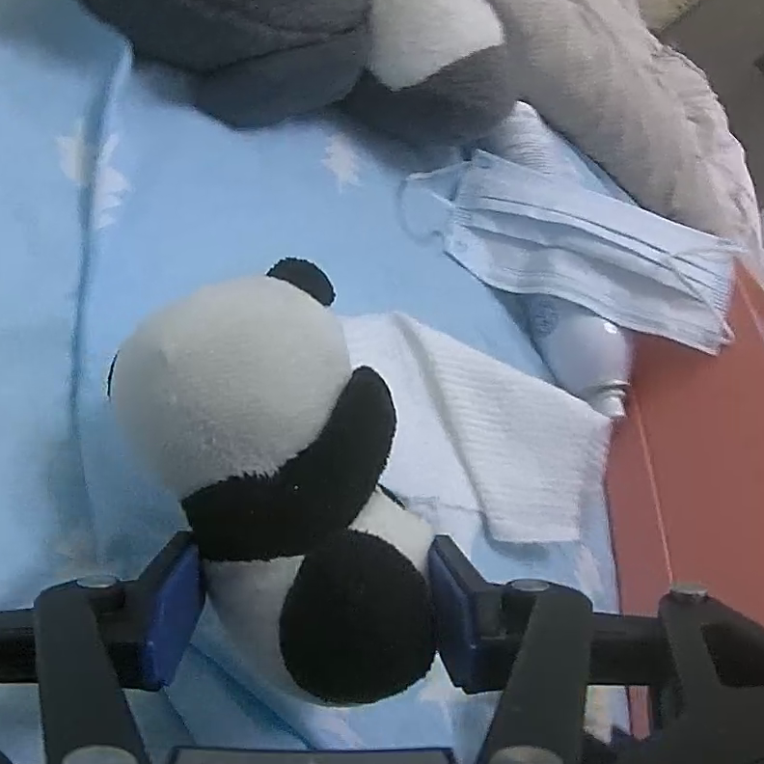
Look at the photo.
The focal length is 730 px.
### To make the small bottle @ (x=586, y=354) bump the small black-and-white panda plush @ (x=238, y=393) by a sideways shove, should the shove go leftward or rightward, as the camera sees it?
leftward

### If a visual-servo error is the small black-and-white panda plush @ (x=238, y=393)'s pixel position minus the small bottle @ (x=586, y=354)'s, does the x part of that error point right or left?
left

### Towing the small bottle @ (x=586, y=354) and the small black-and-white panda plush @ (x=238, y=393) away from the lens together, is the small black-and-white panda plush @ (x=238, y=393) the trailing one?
yes

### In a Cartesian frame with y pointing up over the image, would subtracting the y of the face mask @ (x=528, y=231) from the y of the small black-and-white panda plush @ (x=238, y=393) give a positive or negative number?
negative

